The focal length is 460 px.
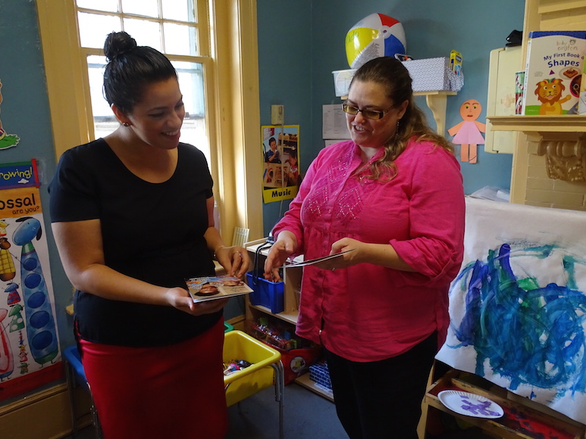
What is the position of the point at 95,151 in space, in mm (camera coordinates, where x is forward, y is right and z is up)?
(1073, -474, 164)

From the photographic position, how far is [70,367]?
6.49ft

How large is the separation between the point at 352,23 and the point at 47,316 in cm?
216

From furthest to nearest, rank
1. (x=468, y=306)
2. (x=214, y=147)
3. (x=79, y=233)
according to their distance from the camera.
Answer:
1. (x=214, y=147)
2. (x=468, y=306)
3. (x=79, y=233)

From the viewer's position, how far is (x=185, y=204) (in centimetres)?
118

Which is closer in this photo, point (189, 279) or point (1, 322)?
point (189, 279)

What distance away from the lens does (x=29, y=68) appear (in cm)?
177

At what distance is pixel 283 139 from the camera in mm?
2748

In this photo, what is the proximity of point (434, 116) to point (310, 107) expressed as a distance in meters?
0.90

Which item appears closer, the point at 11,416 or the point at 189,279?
the point at 189,279

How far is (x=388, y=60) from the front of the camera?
3.96 feet

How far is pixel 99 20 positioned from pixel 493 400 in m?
2.33

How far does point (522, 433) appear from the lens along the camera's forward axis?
5.26 feet

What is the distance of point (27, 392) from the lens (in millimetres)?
1943

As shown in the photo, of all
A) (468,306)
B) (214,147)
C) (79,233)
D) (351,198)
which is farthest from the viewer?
(214,147)

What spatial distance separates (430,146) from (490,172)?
111 centimetres

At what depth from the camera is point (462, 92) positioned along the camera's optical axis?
2158mm

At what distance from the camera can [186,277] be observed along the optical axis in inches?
46.7

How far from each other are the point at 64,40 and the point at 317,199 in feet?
4.37

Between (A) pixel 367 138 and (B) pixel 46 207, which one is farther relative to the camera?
(B) pixel 46 207

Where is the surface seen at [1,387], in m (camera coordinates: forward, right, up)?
(1.86, -1.22, -0.70)

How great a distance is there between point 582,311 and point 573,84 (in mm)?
716

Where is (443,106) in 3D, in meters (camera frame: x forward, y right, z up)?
(2.20, 0.71, 0.54)
